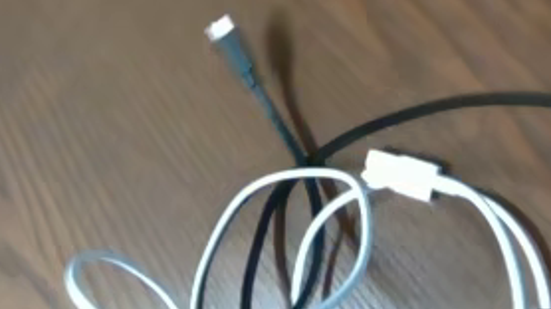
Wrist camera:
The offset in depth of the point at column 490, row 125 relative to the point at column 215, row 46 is -0.061 metres.
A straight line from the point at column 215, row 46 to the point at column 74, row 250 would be 0.119 metres long.
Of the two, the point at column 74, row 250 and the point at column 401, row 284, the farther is the point at column 74, row 250.
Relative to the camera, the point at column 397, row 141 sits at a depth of 0.250 metres.
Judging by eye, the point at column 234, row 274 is 0.266 metres from the camera.
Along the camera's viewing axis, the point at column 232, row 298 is 0.264 metres out.
